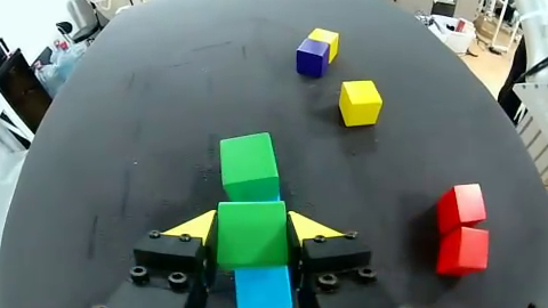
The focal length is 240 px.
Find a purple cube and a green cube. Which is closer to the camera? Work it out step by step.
Purple cube: pixel (313, 53), depth ≈ 24.4 cm
Green cube: pixel (252, 227), depth ≈ 10.5 cm
Comparison: 10.5 < 24.4
Closer to the camera: green cube
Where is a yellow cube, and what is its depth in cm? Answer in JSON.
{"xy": [361, 102], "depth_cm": 19.1}
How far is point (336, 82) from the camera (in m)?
0.255
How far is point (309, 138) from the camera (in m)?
0.210
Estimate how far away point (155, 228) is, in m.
0.168
